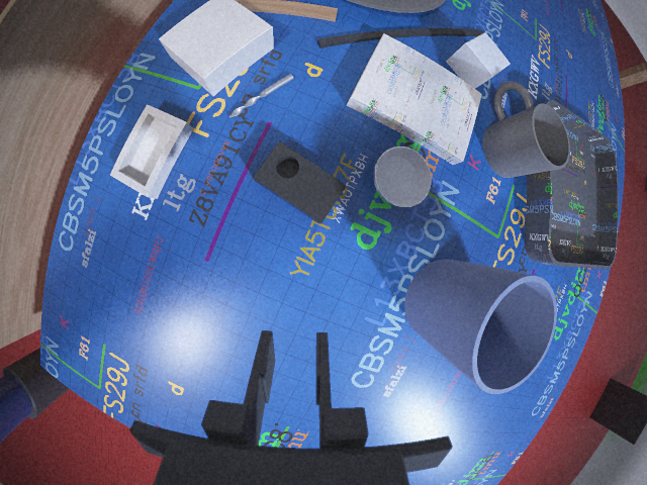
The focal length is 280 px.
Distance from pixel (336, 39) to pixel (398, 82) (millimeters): 82 millimeters
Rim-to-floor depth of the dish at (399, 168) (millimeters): 17 millimeters
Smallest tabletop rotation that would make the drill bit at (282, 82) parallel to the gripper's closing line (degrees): 39 deg
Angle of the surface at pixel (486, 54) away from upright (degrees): 90 deg
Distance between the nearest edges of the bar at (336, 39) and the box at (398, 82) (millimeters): 6 millimeters
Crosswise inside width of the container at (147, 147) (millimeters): 36 millimeters
